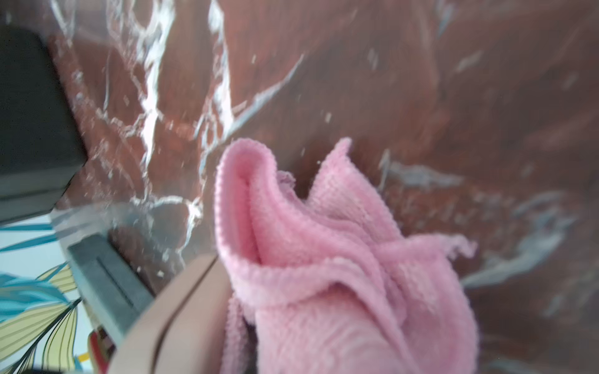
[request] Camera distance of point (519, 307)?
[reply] 62 millimeters
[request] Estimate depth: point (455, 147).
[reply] 62 millimeters
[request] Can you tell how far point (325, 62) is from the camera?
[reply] 77 millimeters
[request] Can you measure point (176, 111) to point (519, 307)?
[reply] 176 millimeters
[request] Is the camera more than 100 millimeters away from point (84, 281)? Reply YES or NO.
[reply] YES
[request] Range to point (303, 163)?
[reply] 91 millimeters
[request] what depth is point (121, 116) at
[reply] 177 millimeters
